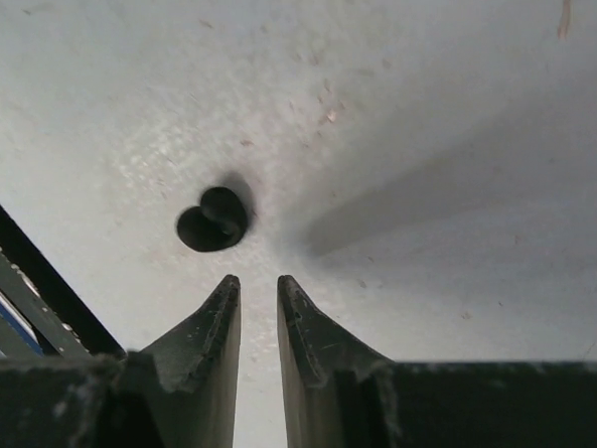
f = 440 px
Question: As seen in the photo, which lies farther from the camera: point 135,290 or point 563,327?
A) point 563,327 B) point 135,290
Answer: B

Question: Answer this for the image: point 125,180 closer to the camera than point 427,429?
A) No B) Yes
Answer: A

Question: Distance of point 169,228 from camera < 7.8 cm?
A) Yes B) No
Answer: B

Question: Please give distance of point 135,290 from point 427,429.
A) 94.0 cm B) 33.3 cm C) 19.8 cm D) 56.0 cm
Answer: C

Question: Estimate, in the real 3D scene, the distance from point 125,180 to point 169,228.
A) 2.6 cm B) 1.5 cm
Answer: A

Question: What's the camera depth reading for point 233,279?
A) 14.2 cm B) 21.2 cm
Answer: A

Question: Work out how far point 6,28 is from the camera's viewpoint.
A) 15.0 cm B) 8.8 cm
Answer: A

